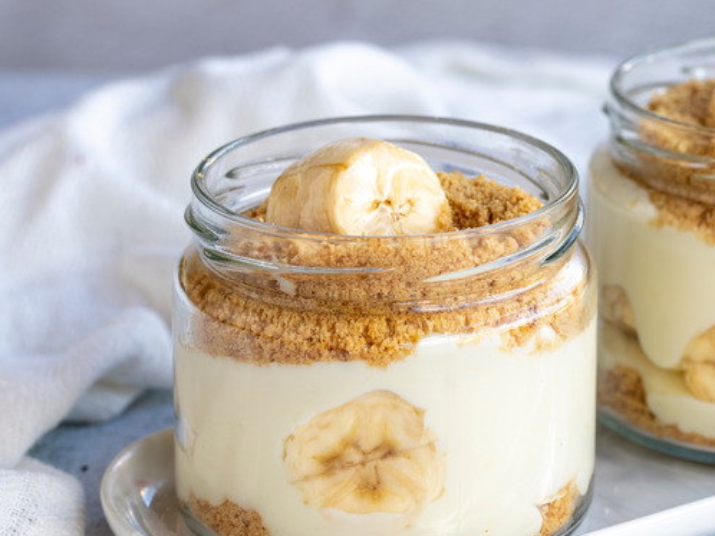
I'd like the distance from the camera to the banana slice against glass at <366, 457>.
The banana slice against glass at <366, 457> is at a depth of 35.9 cm.
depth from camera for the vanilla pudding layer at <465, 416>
The z-distance from the camera to the vanilla pudding layer at <465, 416> is 36.2 cm.
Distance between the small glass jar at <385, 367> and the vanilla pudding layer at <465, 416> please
The vanilla pudding layer at <465, 416> lies at a distance from the small glass jar at <385, 367> of about 1.9 cm.
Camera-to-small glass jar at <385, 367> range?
The camera sees the small glass jar at <385, 367> at a depth of 35.4 cm.
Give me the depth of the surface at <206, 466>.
Measured from the camera, the surface at <206, 466> is 37.8 cm away.
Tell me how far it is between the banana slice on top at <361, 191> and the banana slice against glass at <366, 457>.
The distance from the banana slice on top at <361, 191> to the banana slice against glass at <366, 457> is 4.9 cm.
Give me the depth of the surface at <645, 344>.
The camera is separated from the surface at <645, 344> by 42.6 cm.
